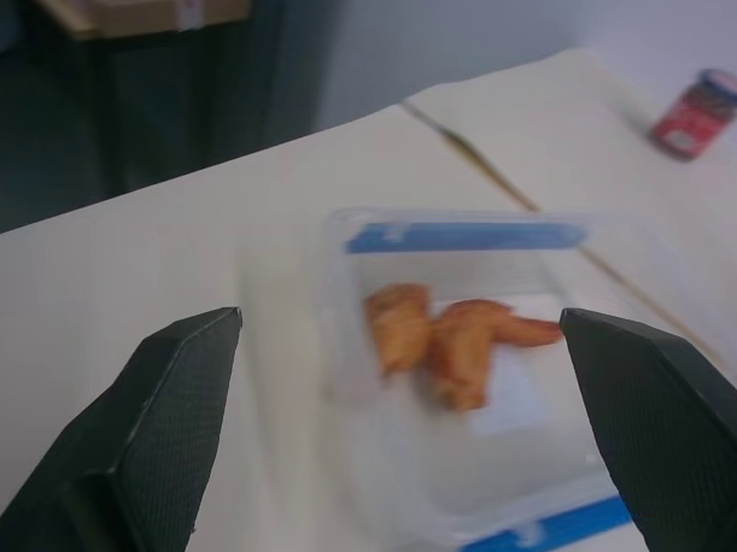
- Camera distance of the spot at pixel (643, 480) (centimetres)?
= 7.3
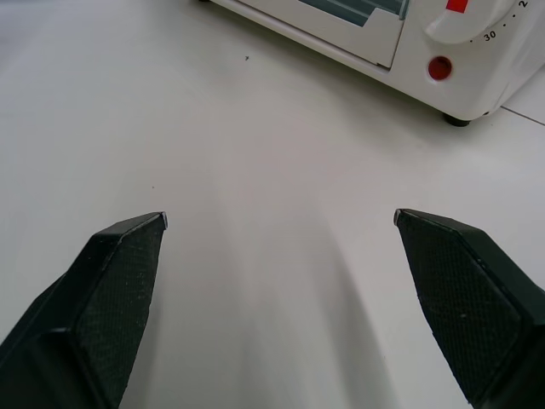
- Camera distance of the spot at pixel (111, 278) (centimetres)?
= 6.7
